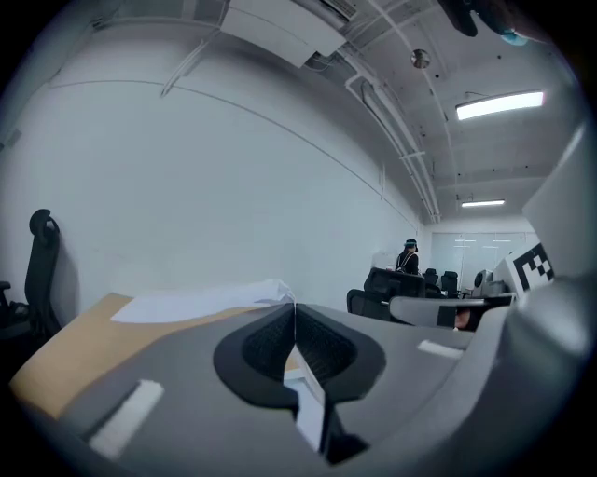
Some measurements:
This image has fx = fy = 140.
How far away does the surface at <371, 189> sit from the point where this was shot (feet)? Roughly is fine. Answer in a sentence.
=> The surface at <371, 189> sits about 6 ft away.
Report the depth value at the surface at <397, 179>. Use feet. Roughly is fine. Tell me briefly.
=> Around 8 ft.
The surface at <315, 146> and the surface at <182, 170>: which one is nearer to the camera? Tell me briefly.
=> Going with the surface at <182, 170>.
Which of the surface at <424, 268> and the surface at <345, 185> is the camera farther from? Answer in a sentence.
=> The surface at <424, 268> sits farther back.
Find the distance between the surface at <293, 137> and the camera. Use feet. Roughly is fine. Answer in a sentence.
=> I'd estimate 3 ft.
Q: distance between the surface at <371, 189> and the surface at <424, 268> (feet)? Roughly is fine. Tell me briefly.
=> Looks like 14 ft.
